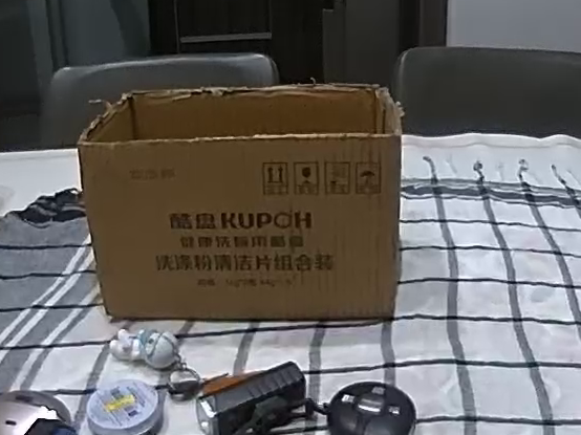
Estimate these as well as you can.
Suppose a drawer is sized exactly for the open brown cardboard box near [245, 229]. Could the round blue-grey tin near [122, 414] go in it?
Yes

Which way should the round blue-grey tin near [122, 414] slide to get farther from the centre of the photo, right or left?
Left

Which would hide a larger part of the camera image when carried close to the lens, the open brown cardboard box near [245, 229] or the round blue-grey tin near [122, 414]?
The open brown cardboard box

